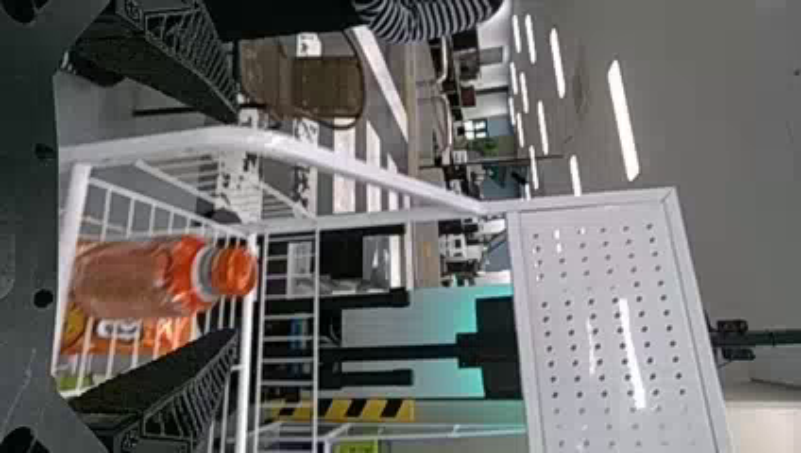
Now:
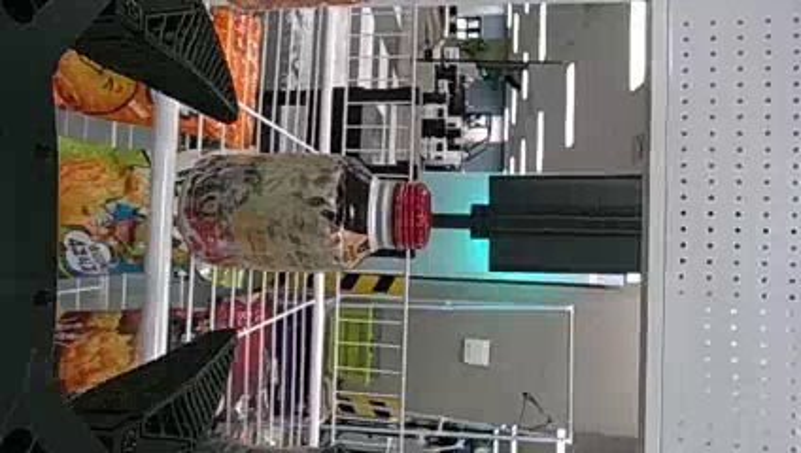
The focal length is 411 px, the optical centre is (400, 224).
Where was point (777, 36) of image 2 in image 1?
[612, 244]
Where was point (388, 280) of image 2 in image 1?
[396, 403]
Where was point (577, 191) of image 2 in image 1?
hidden
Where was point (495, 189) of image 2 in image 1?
[482, 315]
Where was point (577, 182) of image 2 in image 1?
hidden
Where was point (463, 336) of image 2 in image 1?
out of view
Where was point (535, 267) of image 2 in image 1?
hidden
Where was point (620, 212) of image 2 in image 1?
hidden
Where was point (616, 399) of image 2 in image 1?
out of view
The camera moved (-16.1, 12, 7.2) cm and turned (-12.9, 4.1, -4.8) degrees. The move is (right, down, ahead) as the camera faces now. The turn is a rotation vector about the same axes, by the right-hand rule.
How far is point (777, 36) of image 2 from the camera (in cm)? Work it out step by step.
In image 1: (612, 244)
Lens distortion: small
With the camera's turn undone = (612, 244) rotated by (12.9, -4.1, 4.8) degrees = (579, 168)
Disparity in x = 579 - 777 = -198 px
Pixels from centre = 579 - 400 = 179 px
Depth = (focal length * move right - pixels from centre * move ahead) / disparity = (411 * (-16.1) - 179 * 7.2) / (-198) = (-6617.1 - 1288.8) / (-198) = -7905.9 / (-198) = 39.9 cm
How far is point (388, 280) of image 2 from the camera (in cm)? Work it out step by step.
In image 1: (396, 403)
Lens distortion: small
With the camera's turn undone = (396, 403) rotated by (12.9, -4.1, 4.8) degrees = (357, 300)
Disparity in x = 357 - 388 = -31 px
Pixels from centre = 357 - 400 = -43 px
Depth = (focal length * move right - pixels from centre * move ahead) / disparity = (411 * (-16.1) - (-43) * 7.2) / (-31) = (-6617.1 - (-309.6)) / (-31) = -6307.5 / (-31) = 203.5 cm
